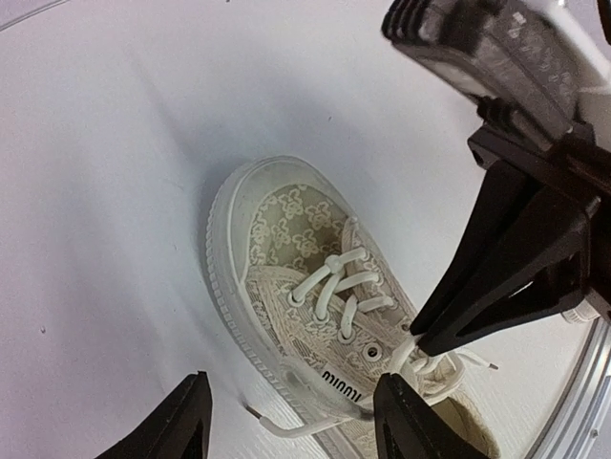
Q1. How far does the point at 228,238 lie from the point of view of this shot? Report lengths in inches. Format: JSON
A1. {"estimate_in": 6.7}

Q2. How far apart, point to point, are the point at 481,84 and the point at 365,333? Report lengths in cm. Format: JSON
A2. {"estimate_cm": 12.0}

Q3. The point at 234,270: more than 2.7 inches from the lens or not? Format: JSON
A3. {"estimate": true}

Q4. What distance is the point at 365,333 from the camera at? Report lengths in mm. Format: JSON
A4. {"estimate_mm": 147}

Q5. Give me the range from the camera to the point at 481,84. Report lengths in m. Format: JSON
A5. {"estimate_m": 0.063}

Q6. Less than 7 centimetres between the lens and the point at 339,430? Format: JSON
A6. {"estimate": false}

